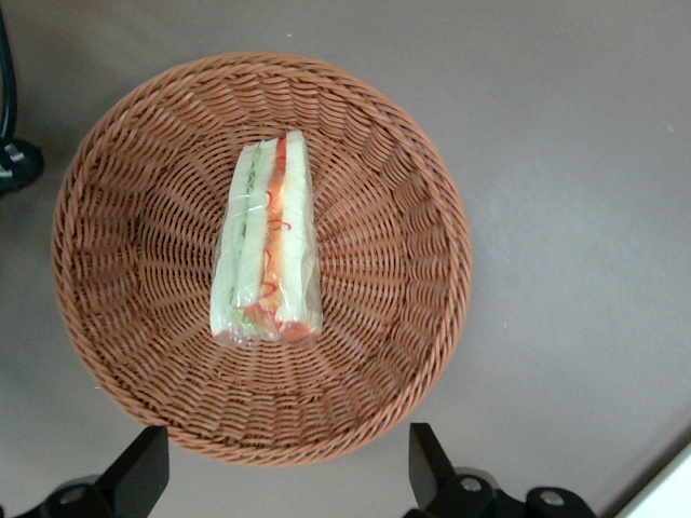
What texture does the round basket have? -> It has a woven wicker texture.
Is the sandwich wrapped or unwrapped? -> The sandwich is wrapped in clear plastic.
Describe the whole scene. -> A round brown wicker basket sits on a plain grey surface with a single packaged sandwich inside it. Two black gripper fingers reach in from the bottom edge, and part of a black object with a cable-like piece shows at the left.
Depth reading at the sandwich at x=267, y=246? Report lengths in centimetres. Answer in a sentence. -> The image puts the sandwich at x=267, y=246 at a depth of 23.8 centimeters.
